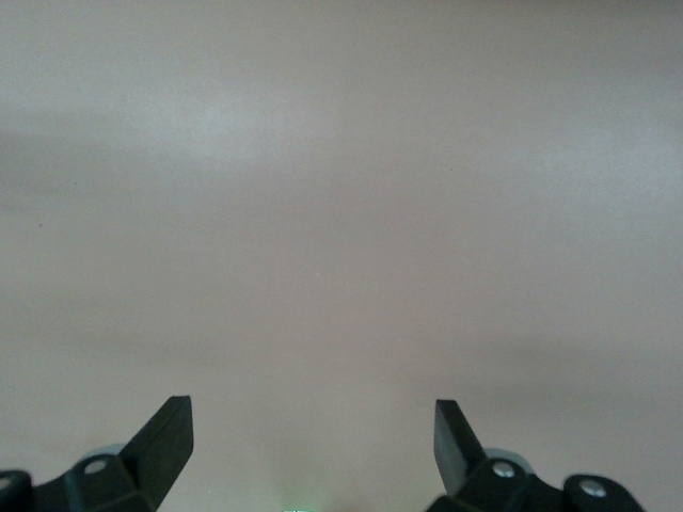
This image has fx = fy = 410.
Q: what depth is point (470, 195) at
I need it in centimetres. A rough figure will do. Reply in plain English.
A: In camera coordinates, point (470, 195) has a depth of 58cm.
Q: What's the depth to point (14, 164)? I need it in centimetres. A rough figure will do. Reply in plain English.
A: From the lens, point (14, 164) is about 63cm away.
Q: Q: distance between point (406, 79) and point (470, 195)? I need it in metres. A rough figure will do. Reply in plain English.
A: distance from point (406, 79) to point (470, 195) is roughly 0.18m
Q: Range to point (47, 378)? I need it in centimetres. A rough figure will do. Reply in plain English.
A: From the lens, point (47, 378) is about 67cm away.
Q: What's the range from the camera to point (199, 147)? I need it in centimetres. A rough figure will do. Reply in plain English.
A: Point (199, 147) lies at roughly 60cm from the camera.
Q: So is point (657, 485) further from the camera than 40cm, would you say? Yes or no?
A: Yes.
